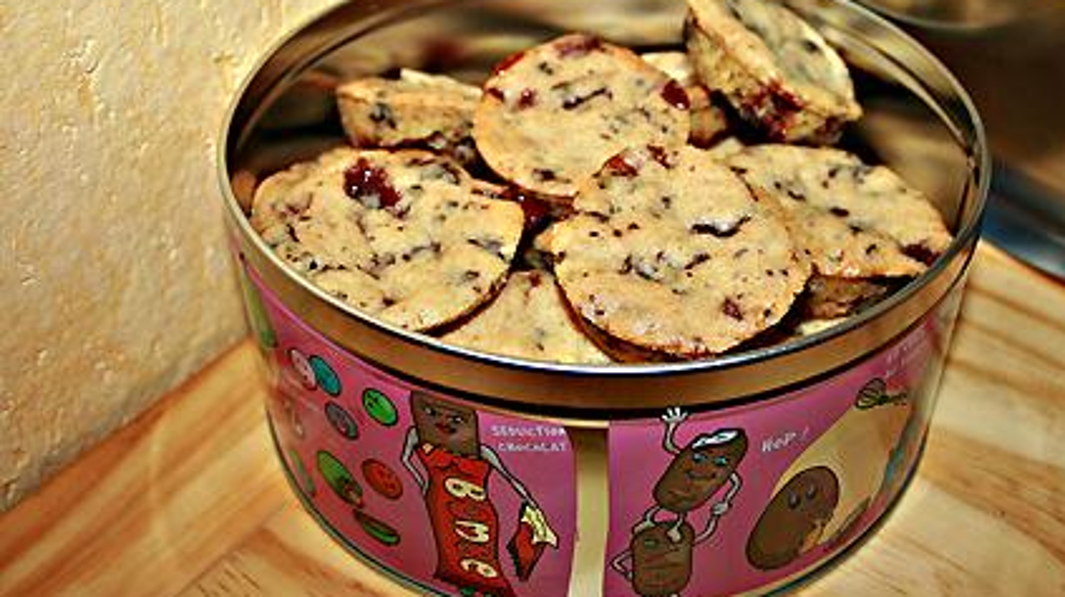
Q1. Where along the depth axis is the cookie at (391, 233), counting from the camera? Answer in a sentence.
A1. The cookie at (391, 233) sits 57.5cm from the camera.

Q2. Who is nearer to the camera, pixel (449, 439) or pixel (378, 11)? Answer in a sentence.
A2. Measured from the camera, the closer of pixel (449, 439) and pixel (378, 11) is pixel (449, 439).

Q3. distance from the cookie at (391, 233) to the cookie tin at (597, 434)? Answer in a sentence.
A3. The vector from the cookie at (391, 233) to the cookie tin at (597, 434) has a length of 10.2cm.

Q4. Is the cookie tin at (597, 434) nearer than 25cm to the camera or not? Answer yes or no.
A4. No

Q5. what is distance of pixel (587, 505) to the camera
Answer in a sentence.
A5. The distance between the lens and pixel (587, 505) is 52.0cm.

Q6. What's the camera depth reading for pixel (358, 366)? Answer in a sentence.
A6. The picture puts pixel (358, 366) at a depth of 51.6cm.

